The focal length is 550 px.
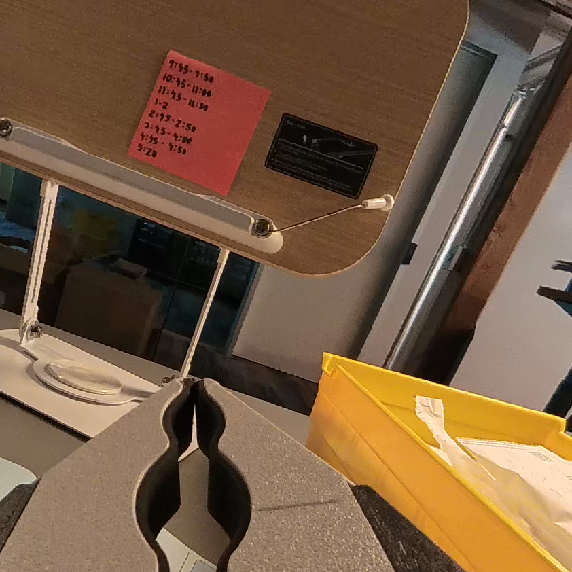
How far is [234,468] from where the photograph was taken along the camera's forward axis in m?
0.095

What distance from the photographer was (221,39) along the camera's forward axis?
1.433 feet

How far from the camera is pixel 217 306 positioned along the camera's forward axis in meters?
4.537

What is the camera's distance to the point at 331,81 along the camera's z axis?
0.438 meters

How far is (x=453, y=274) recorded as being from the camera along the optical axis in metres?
3.073

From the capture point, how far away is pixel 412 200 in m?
4.357

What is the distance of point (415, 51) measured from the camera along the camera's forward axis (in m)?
0.448

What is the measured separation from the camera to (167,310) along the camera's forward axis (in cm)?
429.1
